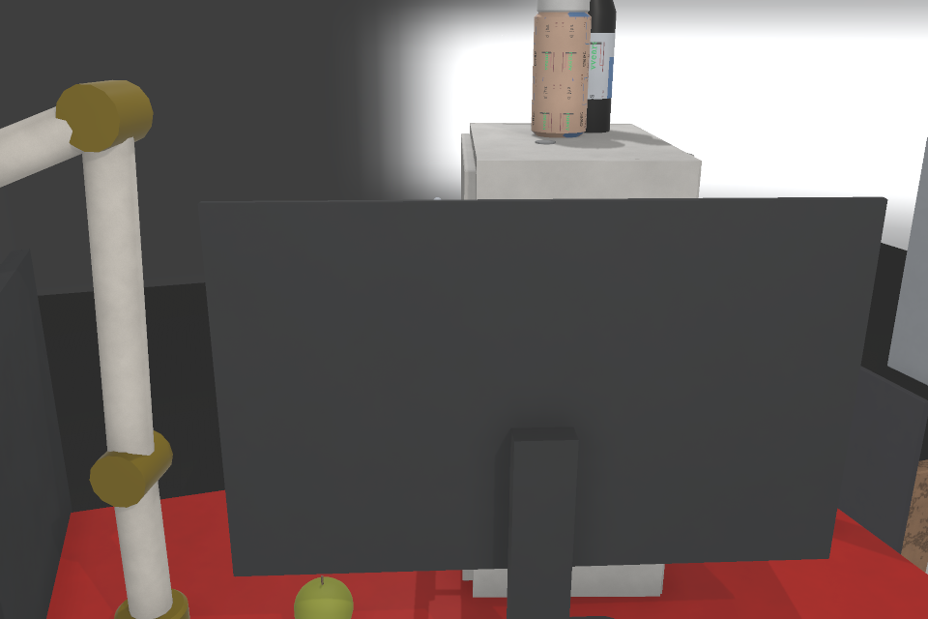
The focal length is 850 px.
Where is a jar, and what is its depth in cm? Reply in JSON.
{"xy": [561, 68], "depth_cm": 94.5}
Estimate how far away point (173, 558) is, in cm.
102.6
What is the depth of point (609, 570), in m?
0.950
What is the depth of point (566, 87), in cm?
95.2
